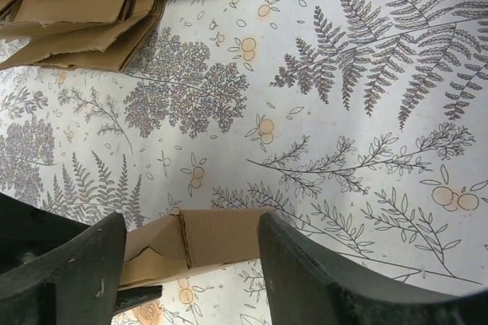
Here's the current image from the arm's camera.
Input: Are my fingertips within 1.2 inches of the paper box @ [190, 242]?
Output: Yes
